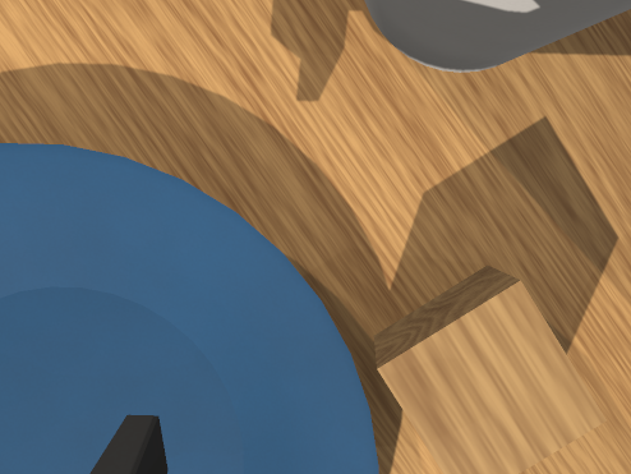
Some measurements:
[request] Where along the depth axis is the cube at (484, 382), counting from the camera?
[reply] 15 centimetres
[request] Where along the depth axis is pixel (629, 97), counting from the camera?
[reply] 19 centimetres
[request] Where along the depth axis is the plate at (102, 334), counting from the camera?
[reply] 20 centimetres
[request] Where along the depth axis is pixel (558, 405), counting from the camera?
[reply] 15 centimetres
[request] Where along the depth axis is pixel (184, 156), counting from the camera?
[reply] 20 centimetres
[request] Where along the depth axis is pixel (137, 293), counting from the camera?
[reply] 20 centimetres
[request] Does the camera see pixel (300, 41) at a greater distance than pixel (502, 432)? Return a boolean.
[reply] true
